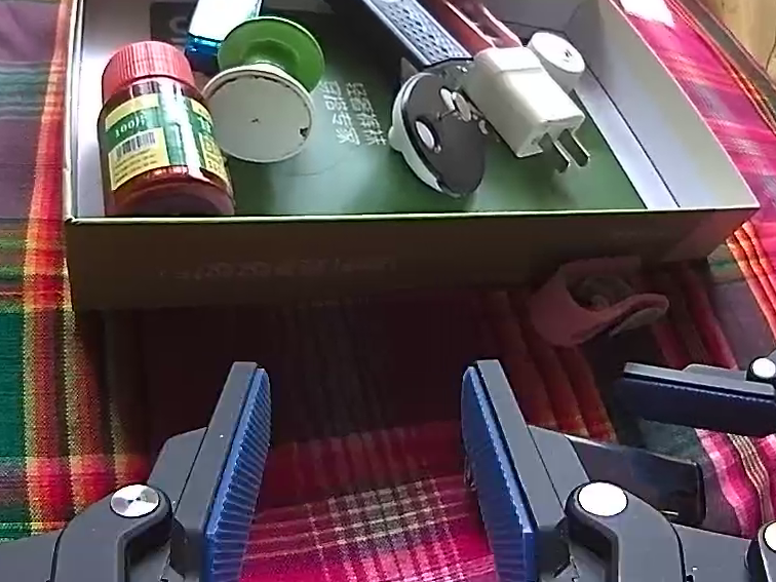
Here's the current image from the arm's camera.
<question>As the image shows it, is the white plug left or right of the green cardboard box located at 392,262?</question>
<answer>Right.</answer>
<question>Which lateral direction should the red bottle be displaced in so that it is horizontally centred in the frame, the camera remaining stationary?</question>
<answer>Right.</answer>
<question>Does sliding the red bottle across to the remote bring it closer to the camera or take it farther from the camera?</question>
<answer>Farther.</answer>
<question>In the displayed image, does the remote lie down or up relative to the green cardboard box located at 392,262?</question>
<answer>Up.</answer>
